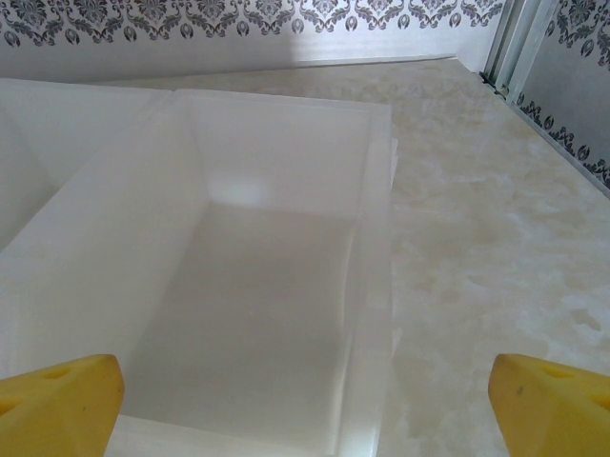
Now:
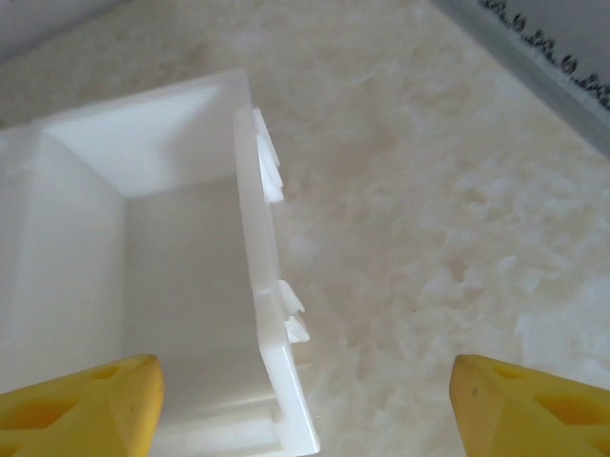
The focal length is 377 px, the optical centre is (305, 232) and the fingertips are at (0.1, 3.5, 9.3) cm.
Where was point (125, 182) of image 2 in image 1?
[219, 183]
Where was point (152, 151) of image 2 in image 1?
[268, 160]
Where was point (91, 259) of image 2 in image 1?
[161, 230]
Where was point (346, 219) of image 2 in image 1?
[432, 294]
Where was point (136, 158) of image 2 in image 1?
[247, 159]
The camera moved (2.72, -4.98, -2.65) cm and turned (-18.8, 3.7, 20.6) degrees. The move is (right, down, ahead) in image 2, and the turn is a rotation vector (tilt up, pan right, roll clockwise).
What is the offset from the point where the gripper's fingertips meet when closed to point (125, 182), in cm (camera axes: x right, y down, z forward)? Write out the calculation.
In image 1: (219, 183)
Lens distortion: small
Corrected for the turn = (219, 183) rotated by (18.8, -3.7, -20.6) degrees = (148, 91)
Parallax in y = 91 - 182 = -91 px
Pixels from centre = 91 - 232 = -141 px
Depth = (focal length * move down - pixels from centre * move ahead) / parallax = (377 * (-4.98) - (-141) * (-2.65)) / (-91) = (-1877.46 - 373.65) / (-91) = -2251.11 / (-91) = 24.7 cm
Right of the camera = (x - centre x) * depth / focal length = (125 - 305) * 24.7 / 377 = -11.8 cm
Down from the camera = (y - centre y) * depth / focal length = (182 - 232) * 24.7 / 377 = -3.3 cm
From the fingertips = (right, down, depth) - fingertips = (-11.8, -3.3, 24.7) - (0.1, 3.5, 9.3) = (-11.9, -6.8, 15.4) cm
Is that point where the fingertips would close? no
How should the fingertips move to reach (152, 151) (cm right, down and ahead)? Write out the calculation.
In image 1: (268, 160)
Lens distortion: small
Corrected for the turn = (268, 160) rotated by (18.8, -3.7, -20.6) degrees = (187, 45)
Parallax in y = 45 - 151 = -106 px
Pixels from centre = 45 - 232 = -187 px
Depth = (focal length * move down - pixels from centre * move ahead) / parallax = (377 * (-4.98) - (-187) * (-2.65)) / (-106) = (-1877.46 - 495.55) / (-106) = -2373.01 / (-106) = 22.4 cm
Right of the camera = (x - centre x) * depth / focal length = (152 - 305) * 22.4 / 377 = -9.1 cm
Down from the camera = (y - centre y) * depth / focal length = (151 - 232) * 22.4 / 377 = -4.8 cm
From the fingertips = (right, down, depth) - fingertips = (-9.1, -4.8, 22.4) - (0.1, 3.5, 9.3) = (-9.2, -8.3, 13.1) cm
Is that point where the fingertips would close? no
